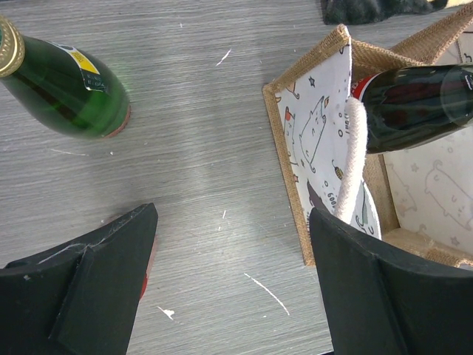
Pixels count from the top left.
Q1. Would the hand remain short of the gold cap near <12, 44> following a 2cm forward move along its axis? (Y/N)
A1. Y.

Q2. Is the gold cap near <12, 44> found on the right side of the jaws from the camera's view? (Y/N)
A2. N.

Q3. I'm aiming for the bottle near <64, 86>: left or right from here?
A3. Left.

Q4. Project the fingertip-to-bottle near <64, 86> vector onto the approach axis: how long is it in cm?
A4. Approximately 6.9cm.

